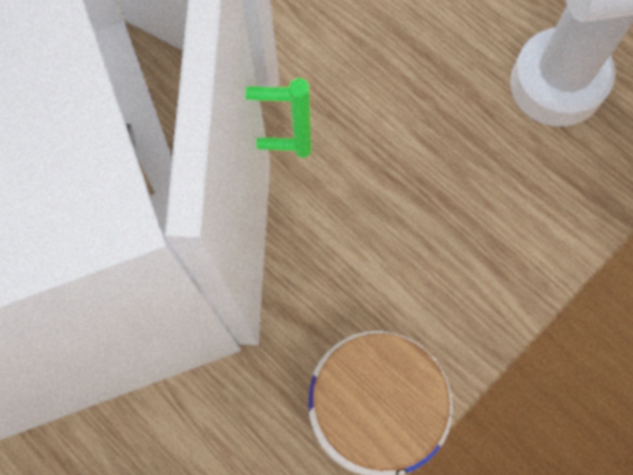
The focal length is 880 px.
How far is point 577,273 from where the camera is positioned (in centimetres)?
66.9

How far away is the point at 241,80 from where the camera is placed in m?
0.464

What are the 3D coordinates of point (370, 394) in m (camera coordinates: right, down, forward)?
(0.031, 0.092, 0.528)

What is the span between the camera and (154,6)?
65.7 centimetres

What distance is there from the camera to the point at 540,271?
67.0cm

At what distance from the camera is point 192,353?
0.594m

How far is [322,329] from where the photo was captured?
660 millimetres

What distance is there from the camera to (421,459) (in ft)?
1.709

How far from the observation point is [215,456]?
638mm

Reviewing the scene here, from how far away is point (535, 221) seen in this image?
0.679m
